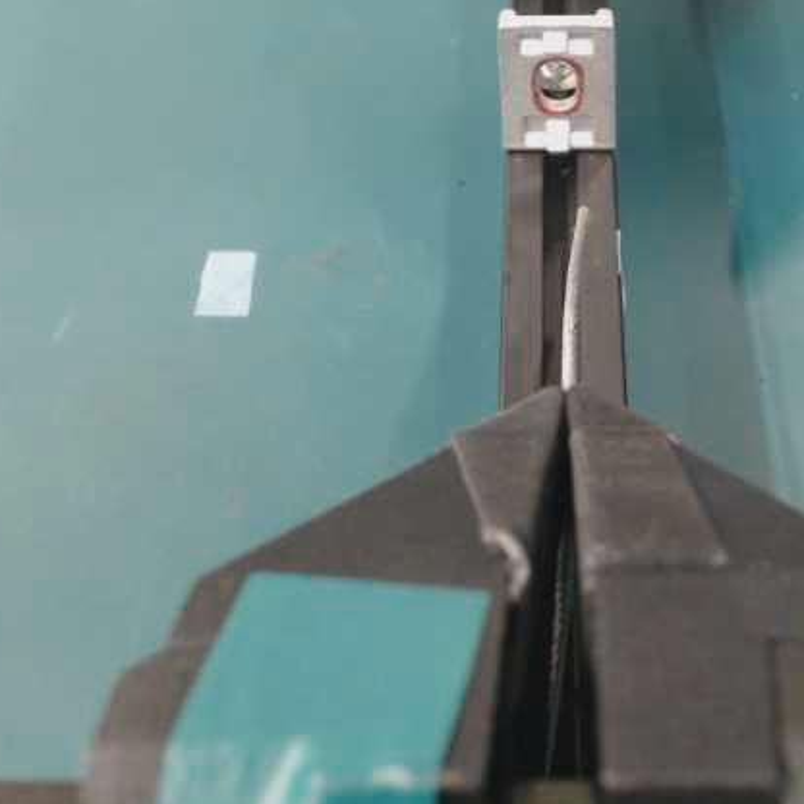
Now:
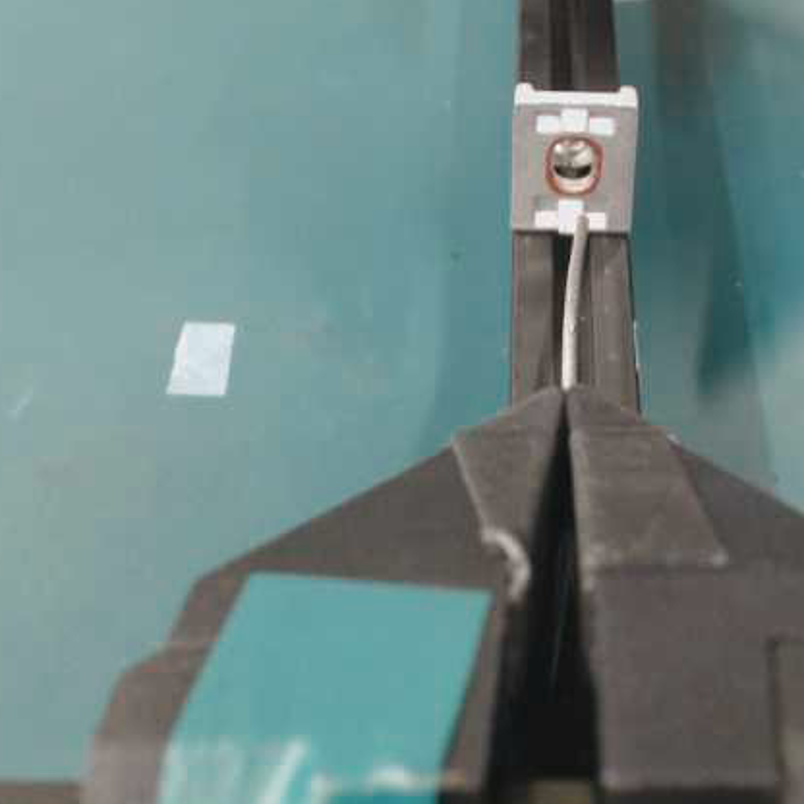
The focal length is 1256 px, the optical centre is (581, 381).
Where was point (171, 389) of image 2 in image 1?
[199, 312]
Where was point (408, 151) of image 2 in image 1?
[422, 82]
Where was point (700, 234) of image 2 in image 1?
[703, 154]
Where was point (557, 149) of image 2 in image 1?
[542, 71]
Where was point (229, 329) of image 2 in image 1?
[250, 256]
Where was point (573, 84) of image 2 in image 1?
[569, 9]
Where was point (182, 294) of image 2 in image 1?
[207, 224]
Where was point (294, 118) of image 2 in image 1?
[313, 54]
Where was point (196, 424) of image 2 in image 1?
[219, 344]
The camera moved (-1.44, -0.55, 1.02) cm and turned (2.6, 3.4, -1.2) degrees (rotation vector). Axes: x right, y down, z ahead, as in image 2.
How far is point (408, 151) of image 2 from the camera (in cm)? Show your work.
In image 1: (422, 82)
Lens distortion: small
Corrected for the turn = (422, 82) rotated by (-2.6, -3.4, 1.2) degrees = (353, 135)
Parallax in x = 353 - 408 = -55 px
Pixels from centre = 353 - 581 = -228 px
Depth = (focal length * move right - pixels from centre * move ahead) / parallax = (1256 * (-1.44) - (-228) * 1.02) / (-55) = (-1808.64 - (-232.56)) / (-55) = -1576.08 / (-55) = 28.7 cm
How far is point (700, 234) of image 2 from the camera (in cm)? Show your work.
In image 1: (703, 154)
Lens distortion: small
Corrected for the turn = (703, 154) rotated by (-2.6, -3.4, 1.2) degrees = (632, 215)
Parallax in x = 632 - 700 = -68 px
Pixels from centre = 632 - 581 = 51 px
Depth = (focal length * move right - pixels from centre * move ahead) / parallax = (1256 * (-1.44) - 51 * 1.02) / (-68) = (-1808.64 - 52.02) / (-68) = -1860.66 / (-68) = 27.4 cm
